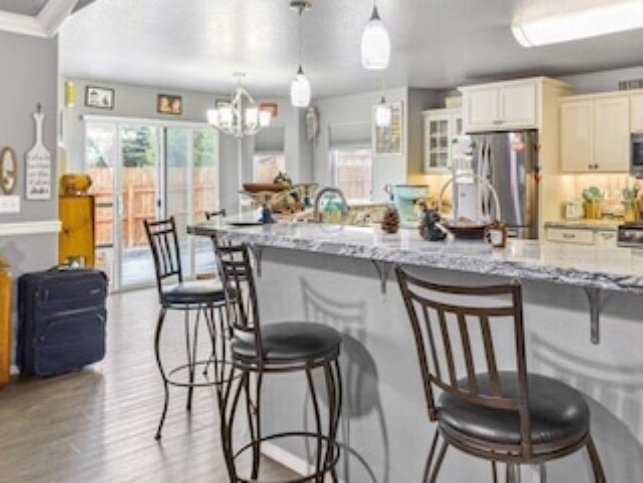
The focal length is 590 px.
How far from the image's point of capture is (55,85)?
185 inches

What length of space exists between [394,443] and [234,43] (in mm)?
3510

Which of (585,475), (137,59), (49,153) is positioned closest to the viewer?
(585,475)

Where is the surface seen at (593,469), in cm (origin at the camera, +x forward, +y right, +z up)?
(159, 75, -62)

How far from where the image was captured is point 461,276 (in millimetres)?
2016

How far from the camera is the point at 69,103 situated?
694cm

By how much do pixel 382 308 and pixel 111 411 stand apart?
2156 mm

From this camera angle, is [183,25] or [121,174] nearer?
[183,25]

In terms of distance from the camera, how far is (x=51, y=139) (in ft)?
15.5

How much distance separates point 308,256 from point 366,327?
473mm

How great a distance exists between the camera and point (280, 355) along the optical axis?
2235mm

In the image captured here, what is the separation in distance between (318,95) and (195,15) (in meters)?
4.04

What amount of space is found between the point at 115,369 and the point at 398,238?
9.90 feet

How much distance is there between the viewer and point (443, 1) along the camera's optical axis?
3.41 meters

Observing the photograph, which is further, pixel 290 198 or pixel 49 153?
pixel 49 153

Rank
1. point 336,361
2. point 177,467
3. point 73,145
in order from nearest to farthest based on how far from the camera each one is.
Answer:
1. point 336,361
2. point 177,467
3. point 73,145

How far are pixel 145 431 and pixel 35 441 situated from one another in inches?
20.5

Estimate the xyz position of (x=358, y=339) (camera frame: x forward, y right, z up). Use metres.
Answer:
(2.53, 0.17, -0.39)

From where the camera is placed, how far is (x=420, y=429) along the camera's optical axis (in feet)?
7.54

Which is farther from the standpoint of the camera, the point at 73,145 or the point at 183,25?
the point at 73,145

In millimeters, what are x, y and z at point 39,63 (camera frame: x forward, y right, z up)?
(4604, -1978, 1309)

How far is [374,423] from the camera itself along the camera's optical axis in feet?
8.21

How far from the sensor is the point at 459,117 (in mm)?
6491
